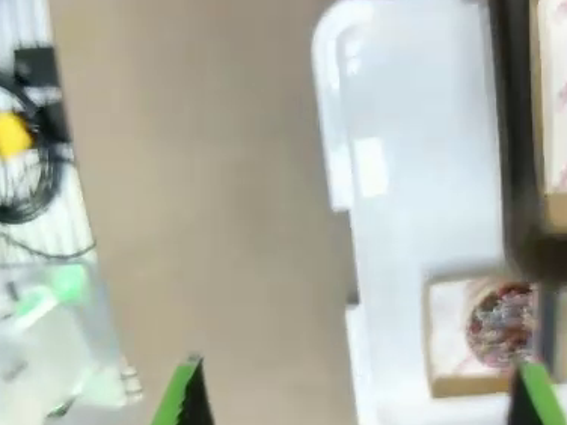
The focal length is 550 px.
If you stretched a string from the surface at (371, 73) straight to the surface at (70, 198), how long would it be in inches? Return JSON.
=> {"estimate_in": 18}
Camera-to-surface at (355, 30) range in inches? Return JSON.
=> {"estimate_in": 17}
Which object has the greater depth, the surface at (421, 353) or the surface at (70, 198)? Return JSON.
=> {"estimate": "surface at (70, 198)"}
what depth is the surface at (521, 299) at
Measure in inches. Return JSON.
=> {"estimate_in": 18}
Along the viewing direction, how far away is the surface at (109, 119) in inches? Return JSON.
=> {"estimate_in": 20}
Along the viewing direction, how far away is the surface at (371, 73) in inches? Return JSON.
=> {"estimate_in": 18}
